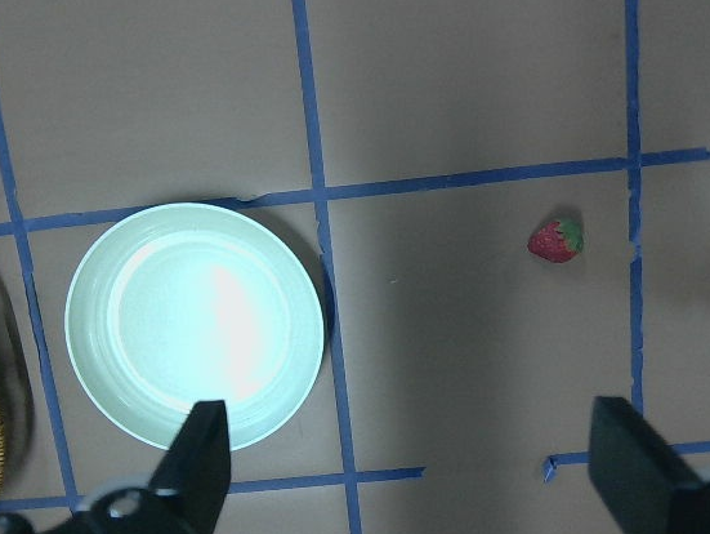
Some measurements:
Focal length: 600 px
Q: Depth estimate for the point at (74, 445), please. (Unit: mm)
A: 508
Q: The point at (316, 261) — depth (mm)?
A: 471
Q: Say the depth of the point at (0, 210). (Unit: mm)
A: 472
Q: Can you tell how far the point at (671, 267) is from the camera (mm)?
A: 464
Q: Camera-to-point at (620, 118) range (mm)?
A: 444
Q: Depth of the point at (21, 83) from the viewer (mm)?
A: 453
